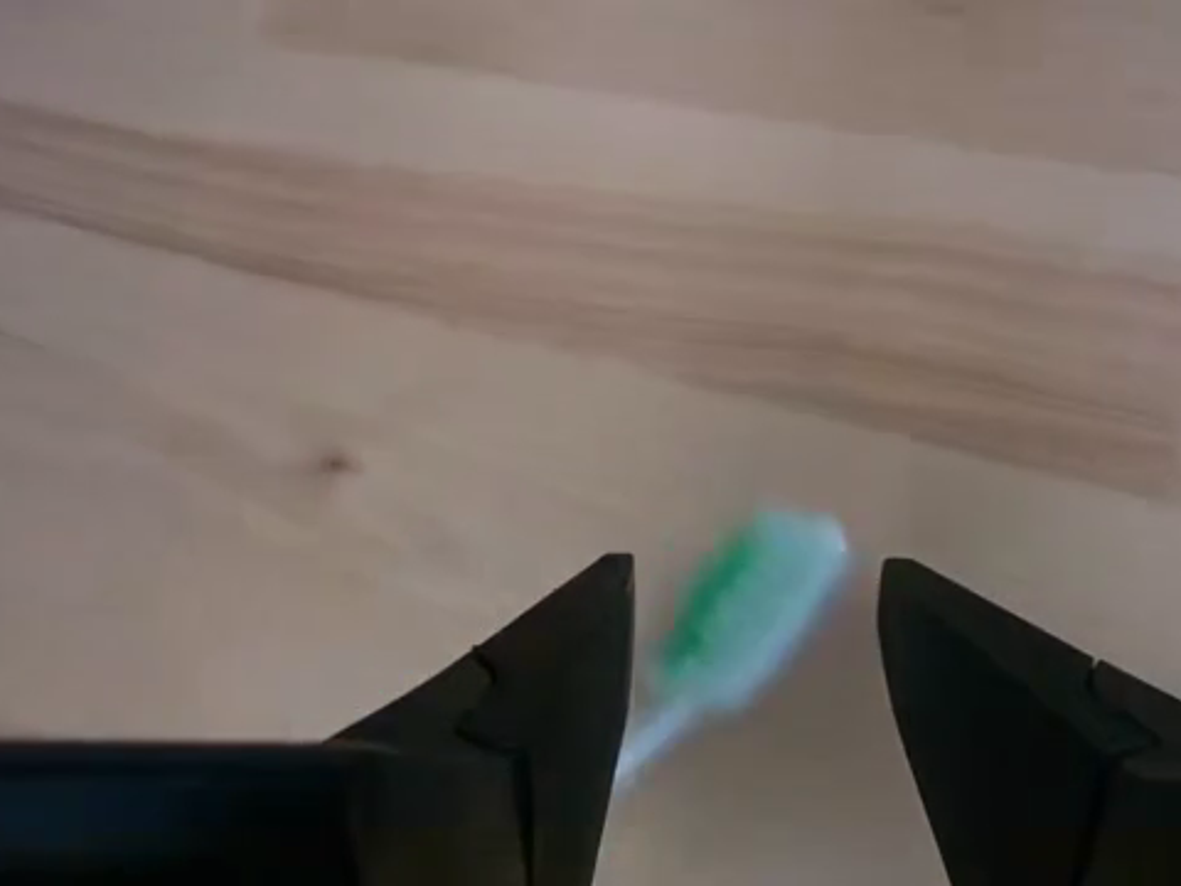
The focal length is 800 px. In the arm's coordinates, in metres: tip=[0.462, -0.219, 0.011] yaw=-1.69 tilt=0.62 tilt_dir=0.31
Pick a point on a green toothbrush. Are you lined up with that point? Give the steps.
Green toothbrush: pixel (736, 618)
Where the gripper would land if lowered straight down: (771, 592)
Error right in the image ≈ -0.006 m
Error up in the image ≈ -0.004 m
Image right, in the arm's axes = (cos(yaw), sin(yaw)) = (cos(-1.69), sin(-1.69)) = (-0.119, -0.993)
Image up, in the arm's axes = (-sin(yaw), cos(yaw)) = (0.993, -0.119)
Move = error right × image right + error up × image up = -0.006 × (-0.119, -0.993) + (-0.004) × (0.993, -0.119) = (-0.003, 0.006) m
Goal = tip + move = (0.462, -0.219) + (-0.003, 0.006) = (0.459, -0.213) m
Distance to move = √((-0.003)² + 0.006²) = 0.007 m
Lined up (within 0.02 m)? 0.007 < 0.02, so yes
